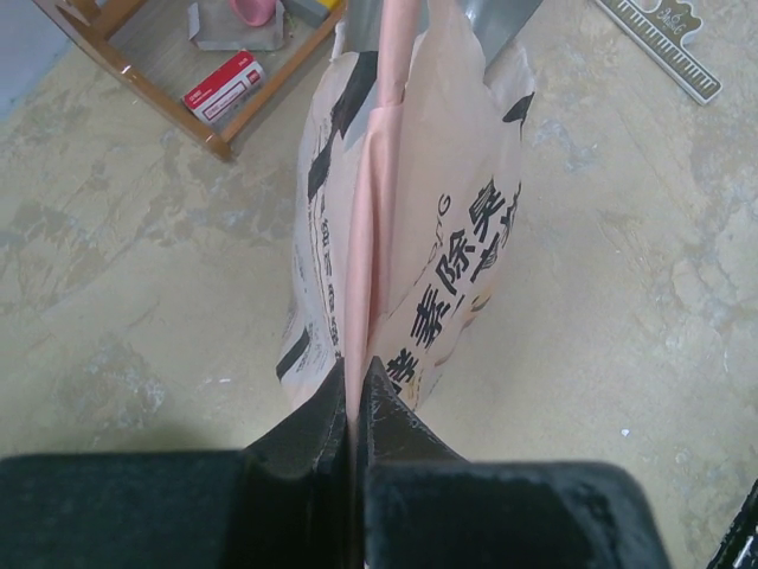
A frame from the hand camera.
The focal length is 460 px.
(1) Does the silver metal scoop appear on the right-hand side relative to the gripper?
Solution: yes
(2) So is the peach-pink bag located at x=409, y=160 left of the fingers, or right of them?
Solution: right
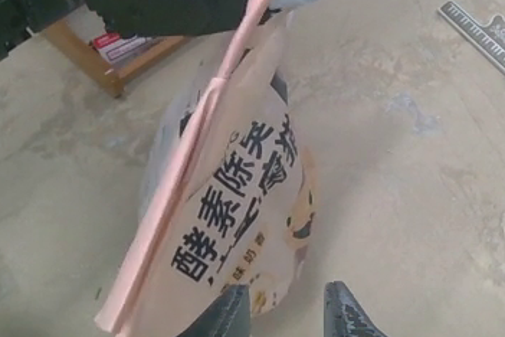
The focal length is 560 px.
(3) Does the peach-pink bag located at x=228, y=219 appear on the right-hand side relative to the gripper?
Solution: no
